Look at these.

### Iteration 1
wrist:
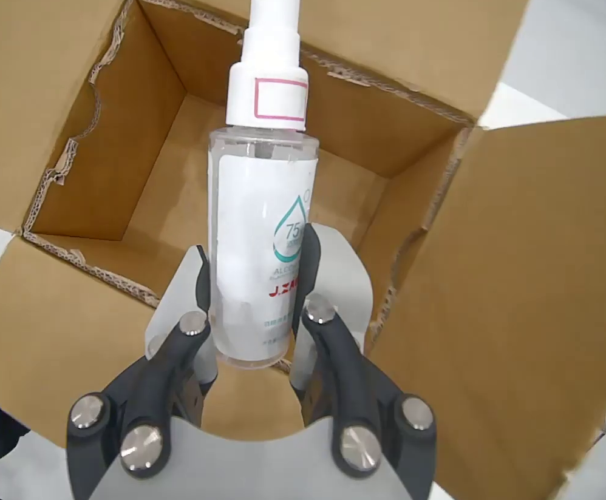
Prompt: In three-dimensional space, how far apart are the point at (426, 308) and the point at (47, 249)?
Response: 30.1 cm

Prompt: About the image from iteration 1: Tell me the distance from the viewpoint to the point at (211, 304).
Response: 11.0 cm

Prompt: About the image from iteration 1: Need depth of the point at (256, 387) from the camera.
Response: 21.5 cm


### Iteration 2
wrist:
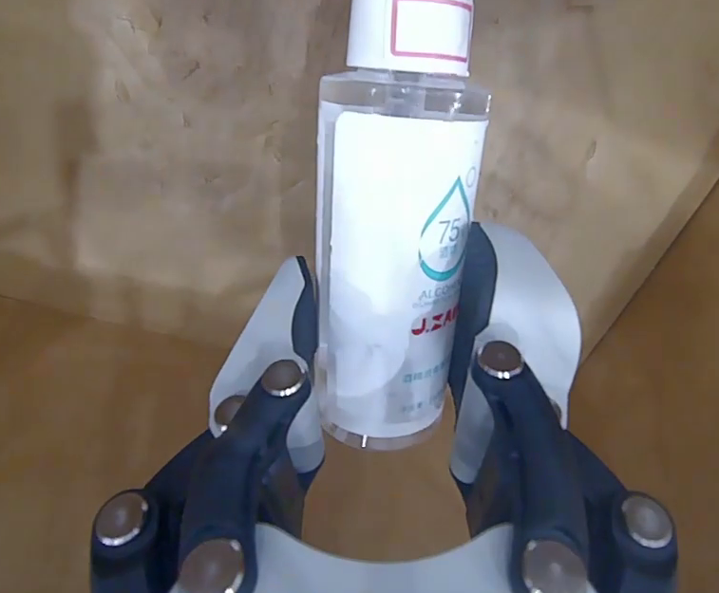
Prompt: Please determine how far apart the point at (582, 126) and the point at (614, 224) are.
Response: 5.1 cm


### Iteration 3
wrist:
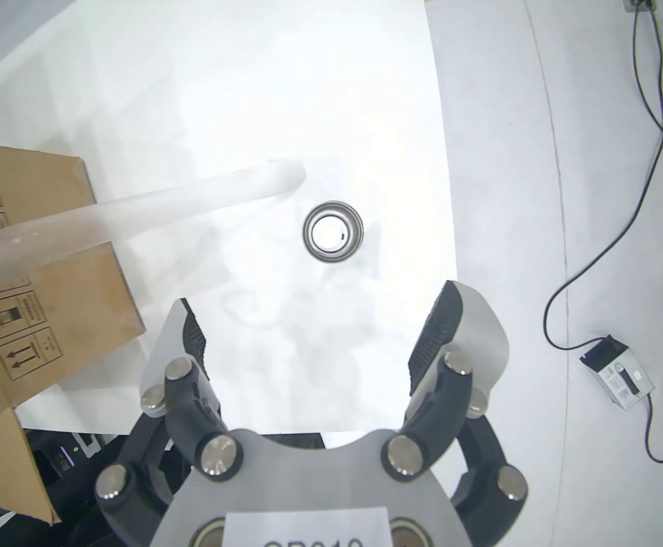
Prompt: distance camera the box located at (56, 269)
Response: 23.7 cm

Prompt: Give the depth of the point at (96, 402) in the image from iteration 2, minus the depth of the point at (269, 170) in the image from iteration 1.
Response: 8.7 cm

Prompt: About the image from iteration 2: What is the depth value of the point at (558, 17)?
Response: 13.9 cm


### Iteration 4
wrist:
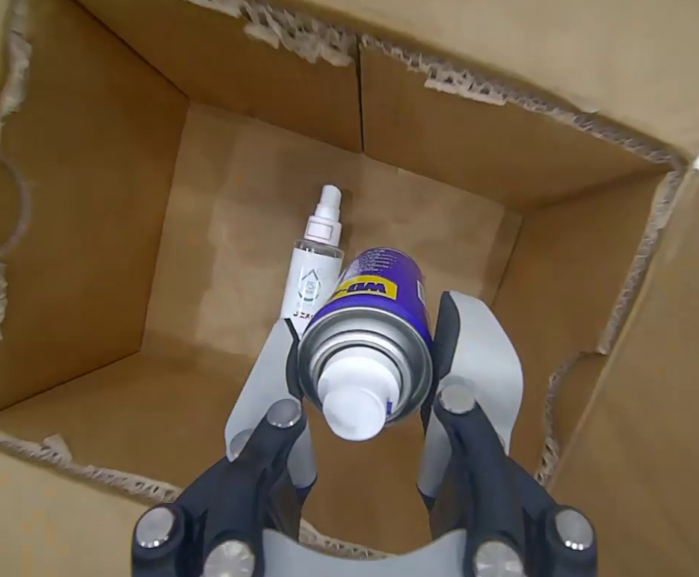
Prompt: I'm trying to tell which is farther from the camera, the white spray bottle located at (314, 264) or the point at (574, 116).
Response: the white spray bottle located at (314, 264)

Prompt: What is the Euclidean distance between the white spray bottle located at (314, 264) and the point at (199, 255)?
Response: 10.6 cm

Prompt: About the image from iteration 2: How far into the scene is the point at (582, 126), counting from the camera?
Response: 16.3 cm

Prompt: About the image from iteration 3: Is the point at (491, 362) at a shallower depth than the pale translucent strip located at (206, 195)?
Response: yes

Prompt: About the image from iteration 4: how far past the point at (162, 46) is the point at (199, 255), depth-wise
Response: 10.5 cm

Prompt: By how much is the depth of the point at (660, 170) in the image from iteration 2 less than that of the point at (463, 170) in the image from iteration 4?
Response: 7.3 cm

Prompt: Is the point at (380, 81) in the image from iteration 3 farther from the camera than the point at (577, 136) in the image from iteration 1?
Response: yes

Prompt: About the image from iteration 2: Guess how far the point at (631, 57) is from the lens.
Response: 14.7 cm

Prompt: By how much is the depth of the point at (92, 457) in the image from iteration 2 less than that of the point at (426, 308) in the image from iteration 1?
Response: 7.2 cm

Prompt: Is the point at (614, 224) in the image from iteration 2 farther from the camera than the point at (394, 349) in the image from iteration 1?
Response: no

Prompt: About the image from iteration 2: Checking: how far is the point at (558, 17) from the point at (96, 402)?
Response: 20.8 cm

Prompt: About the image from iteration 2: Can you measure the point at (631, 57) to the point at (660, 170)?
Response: 5.2 cm

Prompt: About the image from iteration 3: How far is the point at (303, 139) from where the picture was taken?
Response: 25.3 cm

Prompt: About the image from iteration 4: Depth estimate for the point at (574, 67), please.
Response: 13.9 cm

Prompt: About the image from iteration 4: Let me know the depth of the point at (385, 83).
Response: 17.0 cm

